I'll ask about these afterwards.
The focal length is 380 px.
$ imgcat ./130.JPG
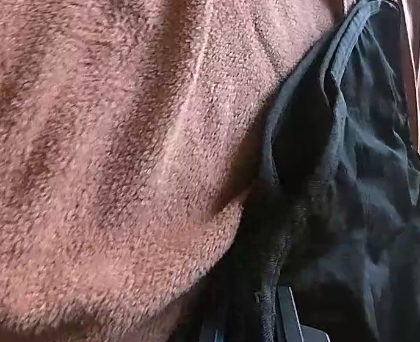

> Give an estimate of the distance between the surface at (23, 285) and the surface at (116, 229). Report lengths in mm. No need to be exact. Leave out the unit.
28
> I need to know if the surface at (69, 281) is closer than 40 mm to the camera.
No
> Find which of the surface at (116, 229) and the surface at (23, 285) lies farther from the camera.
surface at (116, 229)
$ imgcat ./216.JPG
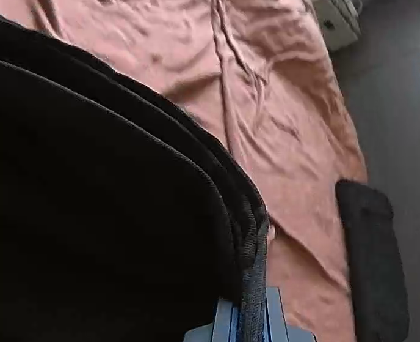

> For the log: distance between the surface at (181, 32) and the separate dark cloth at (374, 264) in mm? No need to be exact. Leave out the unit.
446
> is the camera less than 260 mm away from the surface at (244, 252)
Yes
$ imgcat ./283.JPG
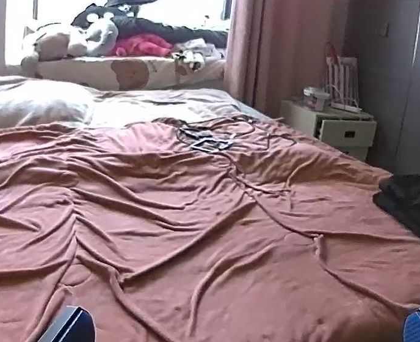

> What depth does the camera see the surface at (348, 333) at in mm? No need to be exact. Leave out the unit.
421
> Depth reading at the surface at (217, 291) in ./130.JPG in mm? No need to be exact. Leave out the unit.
116
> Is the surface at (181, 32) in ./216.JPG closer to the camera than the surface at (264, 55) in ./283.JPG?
Yes
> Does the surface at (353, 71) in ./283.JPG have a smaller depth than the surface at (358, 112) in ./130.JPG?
No
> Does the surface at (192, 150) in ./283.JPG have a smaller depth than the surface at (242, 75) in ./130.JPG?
No
